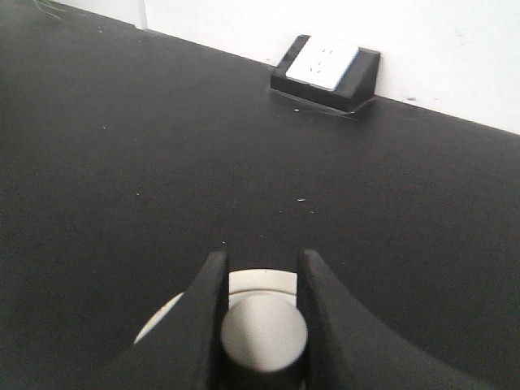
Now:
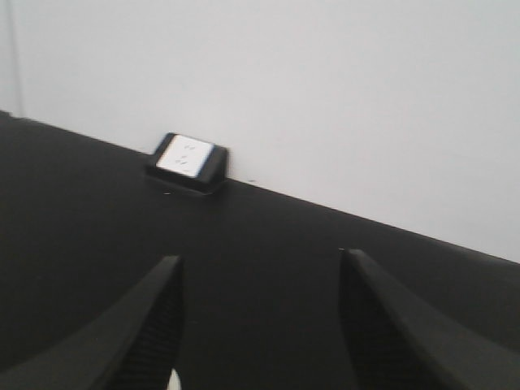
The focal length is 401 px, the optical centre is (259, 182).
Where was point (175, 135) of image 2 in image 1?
[308, 37]
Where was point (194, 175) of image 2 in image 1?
[333, 88]
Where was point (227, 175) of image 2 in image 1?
[377, 91]
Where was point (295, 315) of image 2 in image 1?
[493, 296]
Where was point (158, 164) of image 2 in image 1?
[288, 74]
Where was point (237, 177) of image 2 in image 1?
[391, 94]
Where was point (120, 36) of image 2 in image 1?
out of view
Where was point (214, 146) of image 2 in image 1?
[360, 50]
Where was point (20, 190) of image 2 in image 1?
[132, 99]
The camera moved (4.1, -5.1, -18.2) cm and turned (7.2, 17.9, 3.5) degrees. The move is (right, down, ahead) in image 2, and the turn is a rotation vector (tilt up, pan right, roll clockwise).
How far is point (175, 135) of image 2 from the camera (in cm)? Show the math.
In image 1: (308, 37)
Lens distortion: small
Corrected for the turn = (308, 37) rotated by (-7.2, -17.9, -3.5) degrees = (175, 92)
Parallax in y = 92 - 135 = -43 px
Pixels from centre = 92 - 182 = -90 px
Depth = (focal length · move down - pixels from centre · move ahead) / parallax = (401 · (-5.1) - (-90) · (-18.2)) / (-43) = (-2045.1 - 1638) / (-43) = -3683.1 / (-43) = 85.7 cm
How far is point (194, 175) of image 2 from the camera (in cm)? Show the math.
In image 1: (333, 88)
Lens distortion: small
Corrected for the turn = (333, 88) rotated by (-7.2, -17.9, -3.5) degrees = (202, 140)
Parallax in y = 140 - 175 = -35 px
Pixels from centre = 140 - 182 = -42 px
Depth = (focal length · move down - pixels from centre · move ahead) / parallax = (401 · (-5.1) - (-42) · (-18.2)) / (-35) = (-2045.1 - 764.4) / (-35) = -2809.5 / (-35) = 80.3 cm
